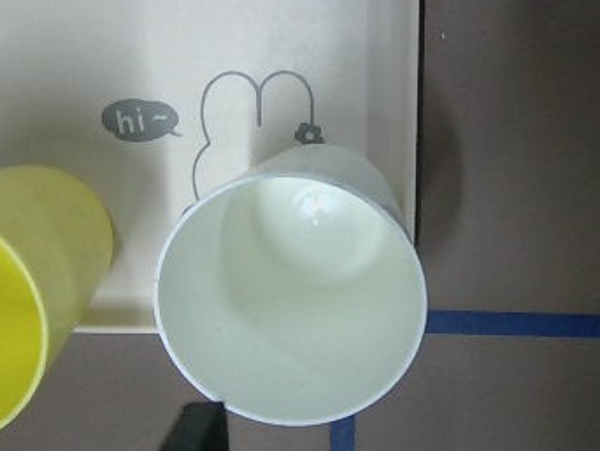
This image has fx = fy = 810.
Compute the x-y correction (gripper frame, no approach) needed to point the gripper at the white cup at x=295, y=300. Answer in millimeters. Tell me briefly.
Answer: Move the gripper 59 mm left and 22 mm down.
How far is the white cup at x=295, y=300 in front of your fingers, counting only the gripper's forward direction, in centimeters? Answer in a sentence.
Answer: Along where the gripper points, the separation between its tips and the white cup at x=295, y=300 is 13.6 cm.
